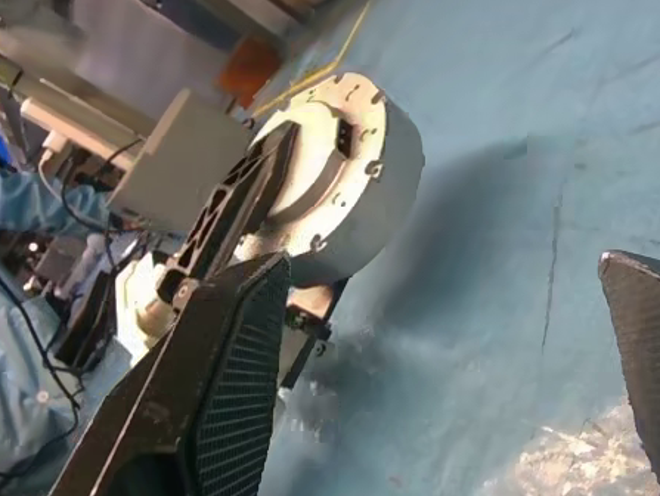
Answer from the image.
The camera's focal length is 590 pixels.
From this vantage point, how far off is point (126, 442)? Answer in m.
0.064 m.
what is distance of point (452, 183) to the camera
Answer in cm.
29.3 cm.
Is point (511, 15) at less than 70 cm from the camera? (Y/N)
Y.
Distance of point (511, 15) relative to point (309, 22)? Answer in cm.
55.3 cm.
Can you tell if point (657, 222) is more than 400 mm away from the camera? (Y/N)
N.
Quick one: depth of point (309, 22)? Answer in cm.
83.2 cm.
